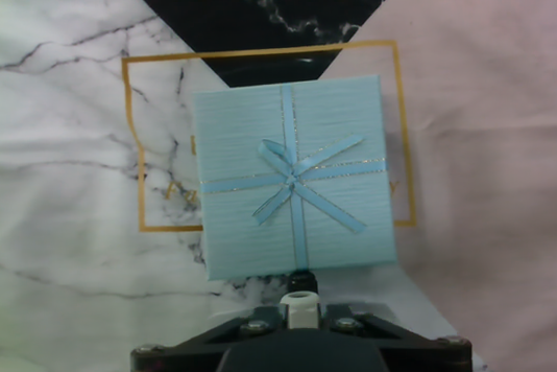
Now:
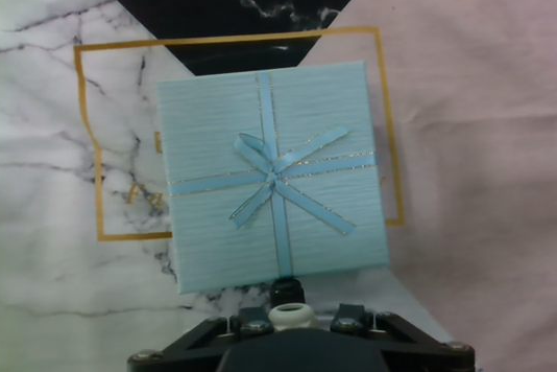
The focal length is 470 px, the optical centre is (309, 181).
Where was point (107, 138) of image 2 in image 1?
[149, 140]
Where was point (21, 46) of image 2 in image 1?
[77, 59]
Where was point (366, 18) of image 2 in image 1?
[385, 33]
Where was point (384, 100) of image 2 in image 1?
[399, 110]
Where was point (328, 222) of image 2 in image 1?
[341, 221]
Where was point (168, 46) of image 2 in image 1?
[204, 59]
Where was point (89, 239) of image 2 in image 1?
[131, 230]
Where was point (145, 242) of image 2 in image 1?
[180, 234]
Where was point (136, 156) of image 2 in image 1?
[174, 157]
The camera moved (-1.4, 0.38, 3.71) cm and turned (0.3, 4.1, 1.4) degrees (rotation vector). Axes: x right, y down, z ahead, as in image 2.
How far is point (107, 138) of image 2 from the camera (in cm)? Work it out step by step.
In image 1: (149, 140)
Lens distortion: small
With the camera's turn undone = (149, 140) rotated by (-0.3, -4.1, -1.4) degrees = (110, 146)
Disparity in y = 146 - 138 = 8 px, too small to triangulate
Depth ≈ 39.4 cm
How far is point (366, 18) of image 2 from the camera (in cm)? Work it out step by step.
In image 1: (385, 33)
Lens distortion: small
With the camera's turn undone = (385, 33) rotated by (-0.3, -4.1, -1.4) degrees = (347, 36)
Disparity in x = 347 - 366 = -19 px
Pixels from centre = 347 - 309 = 38 px
Depth = (focal length · move right - pixels from centre · move ahead) / disparity = (470 · (-1.4) - 38 · 3.71) / (-19) = (-658 - 140.98) / (-19) = -798.98 / (-19) = 42.1 cm
